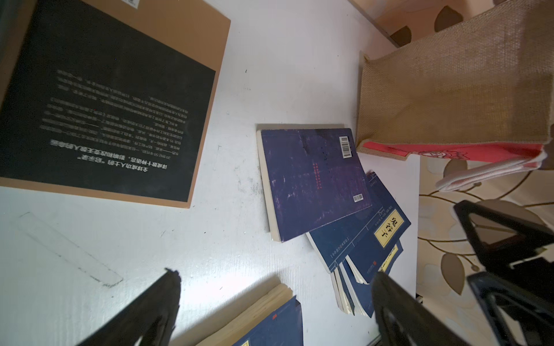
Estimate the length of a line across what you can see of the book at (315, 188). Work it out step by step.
Physical span ≈ 14.1 cm
Edges: (306, 129), (322, 225)
Span in pixels = √((322 - 306)² + (225 - 129)²) = 97 px
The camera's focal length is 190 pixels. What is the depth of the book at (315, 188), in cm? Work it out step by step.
Depth = focal length × physical span / span in pixels = 190 × 14.1 / 97 = 27.6 cm
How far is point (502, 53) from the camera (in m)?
0.256
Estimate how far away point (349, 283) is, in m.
0.349
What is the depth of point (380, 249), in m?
0.365
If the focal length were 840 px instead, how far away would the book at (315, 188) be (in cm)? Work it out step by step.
Depth = focal length × physical span / span in pixels = 840 × 14.1 / 97 = 122.1 cm
